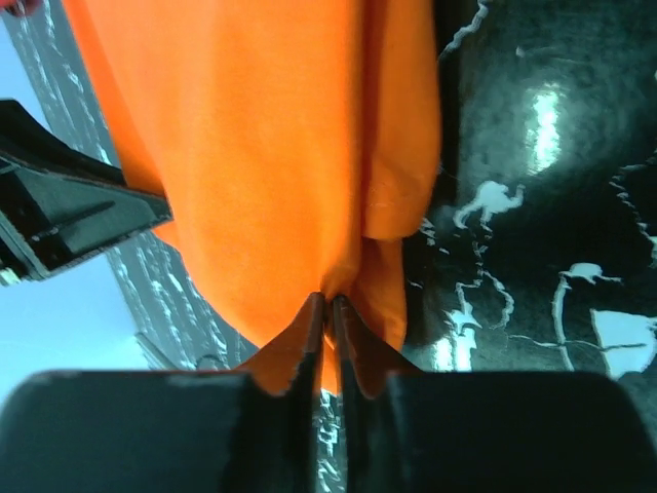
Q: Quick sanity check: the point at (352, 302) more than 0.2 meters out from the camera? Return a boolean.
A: False
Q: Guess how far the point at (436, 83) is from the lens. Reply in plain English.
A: I'd say 0.108 meters.
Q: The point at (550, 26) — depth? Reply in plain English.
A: About 0.086 meters.
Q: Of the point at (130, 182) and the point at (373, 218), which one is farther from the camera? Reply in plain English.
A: The point at (130, 182) is further.
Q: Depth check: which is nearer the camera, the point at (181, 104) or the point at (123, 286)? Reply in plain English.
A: The point at (181, 104), it seems.
